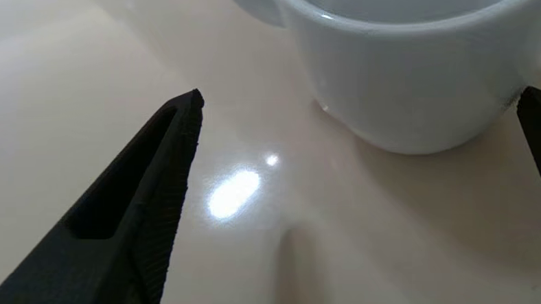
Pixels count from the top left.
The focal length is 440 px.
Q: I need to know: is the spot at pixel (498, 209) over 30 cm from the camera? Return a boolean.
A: false
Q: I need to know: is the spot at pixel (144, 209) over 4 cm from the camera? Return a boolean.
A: true
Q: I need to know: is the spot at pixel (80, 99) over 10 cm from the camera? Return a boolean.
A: true
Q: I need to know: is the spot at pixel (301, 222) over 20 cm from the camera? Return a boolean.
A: false
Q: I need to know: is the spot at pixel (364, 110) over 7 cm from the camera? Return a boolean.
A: true
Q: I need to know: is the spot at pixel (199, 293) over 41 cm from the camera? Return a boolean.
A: false
